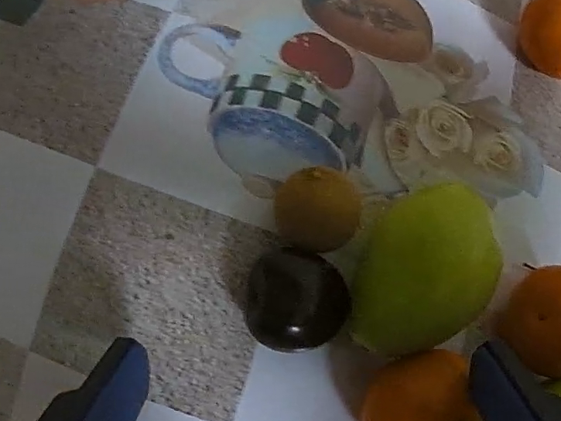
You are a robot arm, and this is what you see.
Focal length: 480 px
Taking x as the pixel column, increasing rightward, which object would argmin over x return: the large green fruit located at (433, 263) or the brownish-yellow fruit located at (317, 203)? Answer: the brownish-yellow fruit
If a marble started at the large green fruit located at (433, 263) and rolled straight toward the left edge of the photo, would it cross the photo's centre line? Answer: yes
